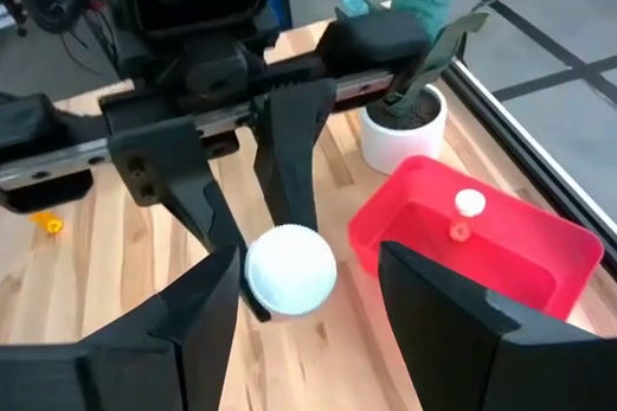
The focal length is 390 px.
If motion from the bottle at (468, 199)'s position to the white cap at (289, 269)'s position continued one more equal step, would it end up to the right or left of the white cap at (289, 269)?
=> left
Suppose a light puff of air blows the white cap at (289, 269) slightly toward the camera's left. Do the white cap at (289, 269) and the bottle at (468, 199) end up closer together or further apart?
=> further apart
